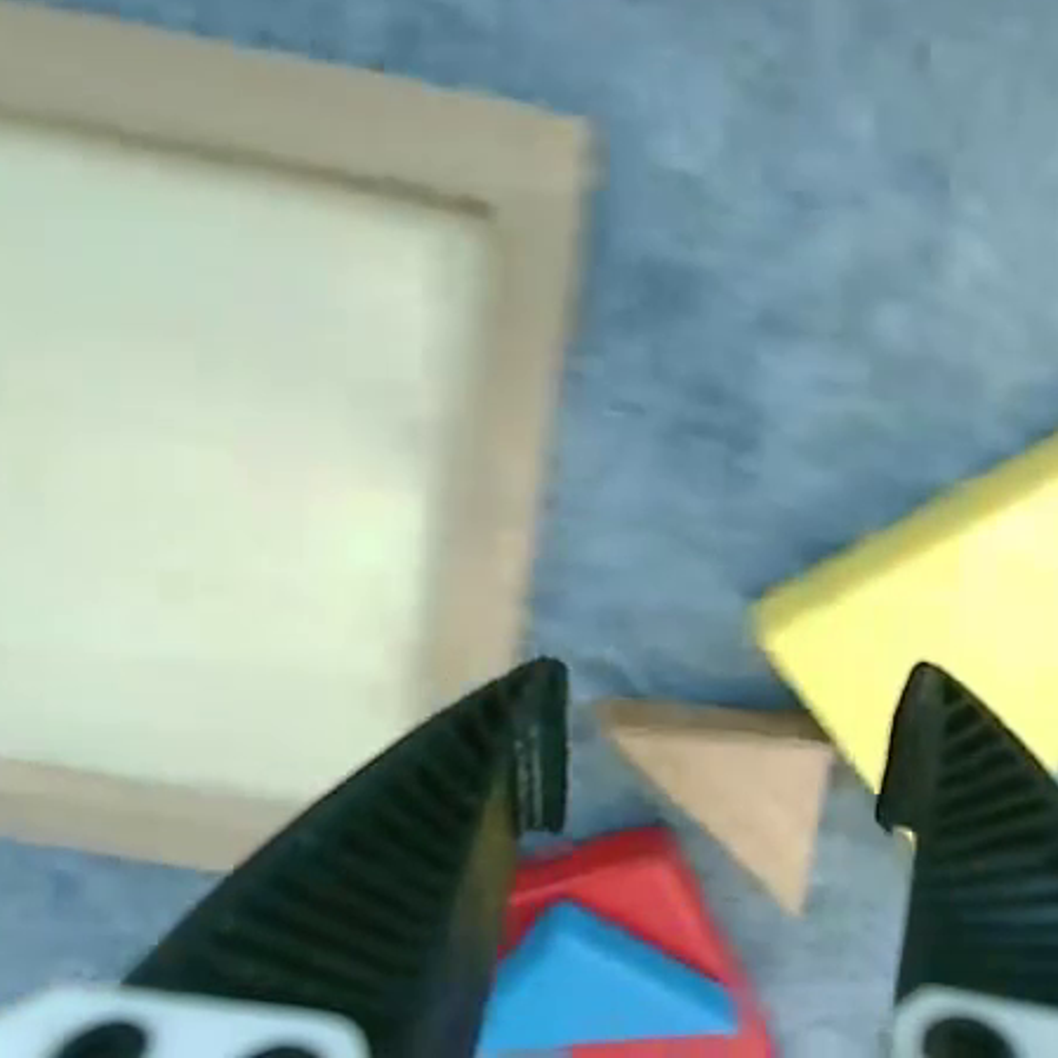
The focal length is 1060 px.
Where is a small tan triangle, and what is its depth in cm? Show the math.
Location: (734, 788)
Edge pixels: (690, 818), (791, 709)
Span in pixels = sqrt((791 - 690)**2 + (818 - 709)**2) = 149 px
Real span ~ 2.2 cm
Distance = focal length * real span / span in pixels = 1060 * 2.2 / 149 = 15.7 cm
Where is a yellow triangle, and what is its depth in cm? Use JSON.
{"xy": [1012, 578], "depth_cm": 14.0}
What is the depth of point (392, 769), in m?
0.098
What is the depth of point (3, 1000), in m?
0.194
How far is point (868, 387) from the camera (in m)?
0.136
